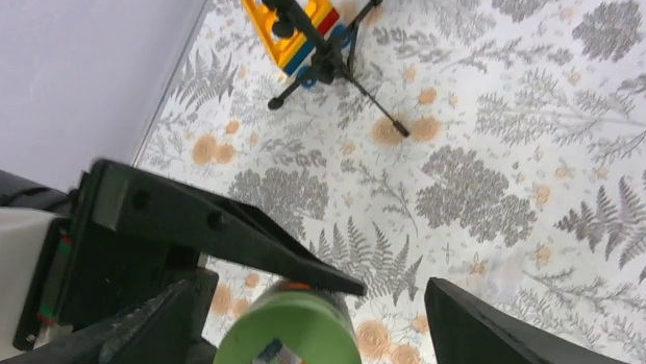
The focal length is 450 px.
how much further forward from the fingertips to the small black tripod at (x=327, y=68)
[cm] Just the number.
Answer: 38.9
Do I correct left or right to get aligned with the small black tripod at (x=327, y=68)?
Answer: right
